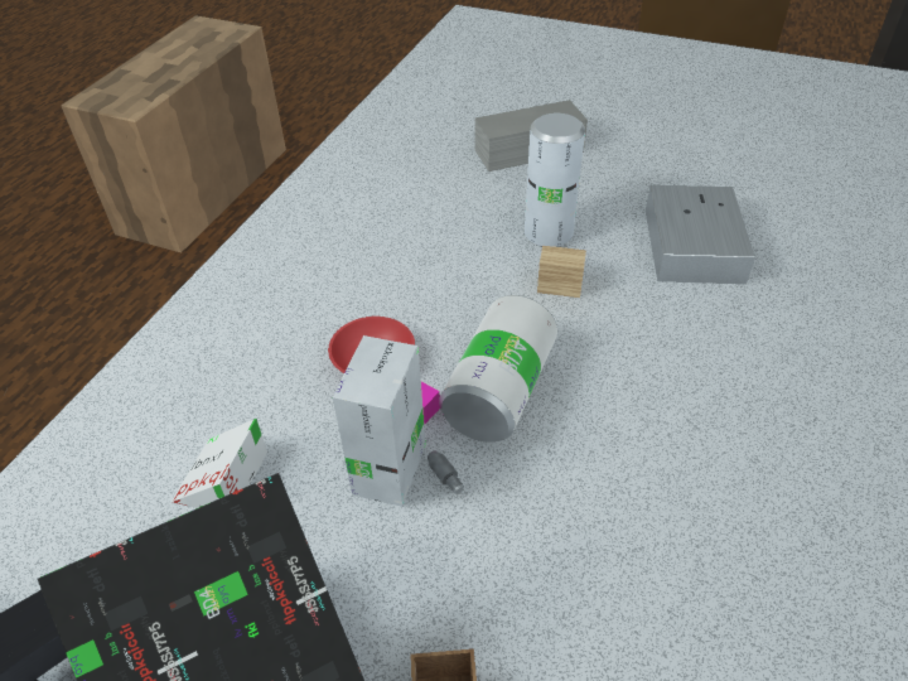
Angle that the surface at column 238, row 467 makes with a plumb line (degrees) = 1
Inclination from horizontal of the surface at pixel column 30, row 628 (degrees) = 30
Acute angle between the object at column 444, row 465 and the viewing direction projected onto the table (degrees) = 32
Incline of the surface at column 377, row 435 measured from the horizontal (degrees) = 90
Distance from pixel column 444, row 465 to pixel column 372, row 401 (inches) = 4.6
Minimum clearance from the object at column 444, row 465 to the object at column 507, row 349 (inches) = 1.0
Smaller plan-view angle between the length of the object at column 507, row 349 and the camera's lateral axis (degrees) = 67
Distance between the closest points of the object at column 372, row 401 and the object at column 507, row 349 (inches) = 0.8
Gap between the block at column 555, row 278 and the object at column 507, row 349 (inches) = 3.0
